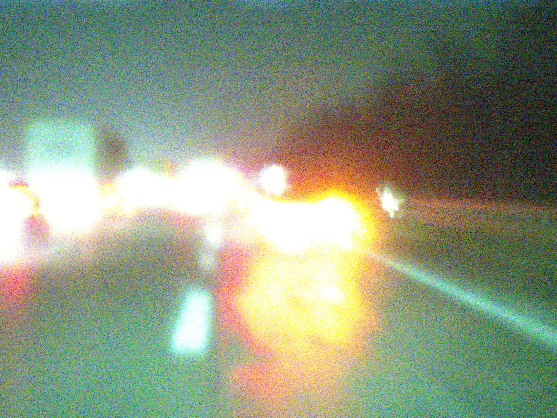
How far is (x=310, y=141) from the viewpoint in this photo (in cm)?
2395

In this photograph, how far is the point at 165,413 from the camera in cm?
817

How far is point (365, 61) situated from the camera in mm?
23866

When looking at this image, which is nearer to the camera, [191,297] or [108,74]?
[191,297]

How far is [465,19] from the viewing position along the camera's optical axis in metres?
23.7

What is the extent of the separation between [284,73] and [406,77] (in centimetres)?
244

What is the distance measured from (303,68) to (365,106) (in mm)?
1450

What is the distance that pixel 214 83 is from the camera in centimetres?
2376

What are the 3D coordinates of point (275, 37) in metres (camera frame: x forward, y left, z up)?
(23.69, 0.05, 3.39)

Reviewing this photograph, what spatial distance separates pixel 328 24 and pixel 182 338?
12683mm

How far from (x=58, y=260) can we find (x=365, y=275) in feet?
20.2

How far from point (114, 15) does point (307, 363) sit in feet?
47.4

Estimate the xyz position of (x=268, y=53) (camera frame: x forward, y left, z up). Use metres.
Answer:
(23.75, 0.21, 3.07)

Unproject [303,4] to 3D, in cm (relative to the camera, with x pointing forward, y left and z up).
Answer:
(2359, -50, 402)

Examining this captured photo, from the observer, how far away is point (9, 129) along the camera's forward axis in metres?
23.7

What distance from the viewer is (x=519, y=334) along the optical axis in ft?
42.6

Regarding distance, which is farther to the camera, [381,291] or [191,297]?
[381,291]

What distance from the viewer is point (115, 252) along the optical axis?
940 inches

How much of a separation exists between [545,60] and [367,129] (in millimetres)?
3812

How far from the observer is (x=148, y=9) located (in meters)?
23.5
